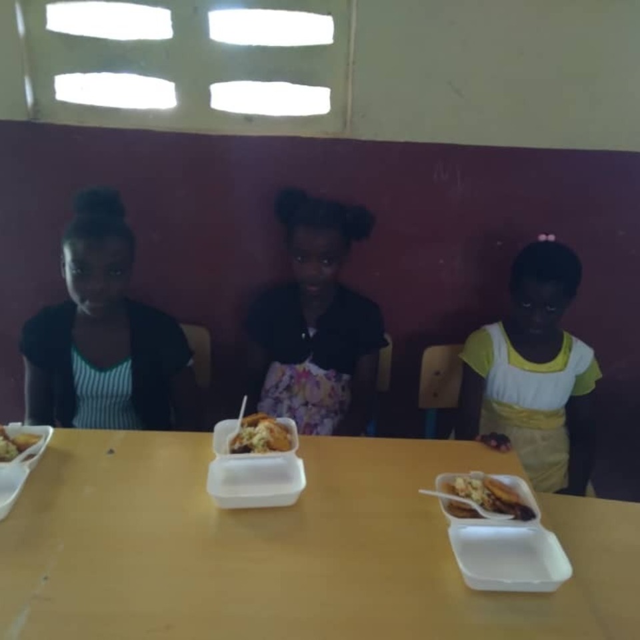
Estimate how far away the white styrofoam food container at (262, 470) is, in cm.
110.0
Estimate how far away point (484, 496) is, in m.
1.026
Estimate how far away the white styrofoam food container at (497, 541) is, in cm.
96.5
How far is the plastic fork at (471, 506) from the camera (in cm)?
100.4
